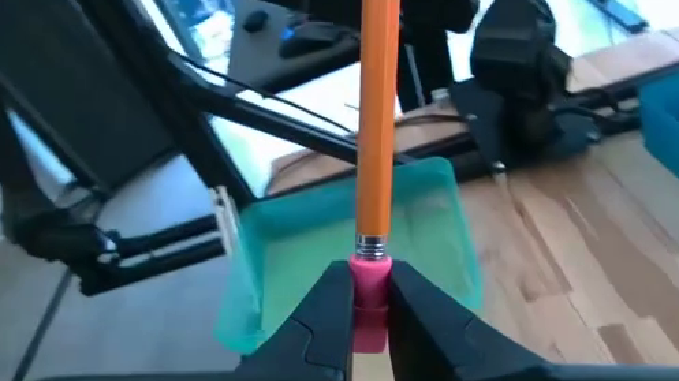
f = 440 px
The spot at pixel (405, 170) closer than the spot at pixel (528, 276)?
nope

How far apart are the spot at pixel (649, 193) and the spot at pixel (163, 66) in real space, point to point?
approx. 493 millimeters

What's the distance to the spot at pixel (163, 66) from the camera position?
approx. 415 millimeters

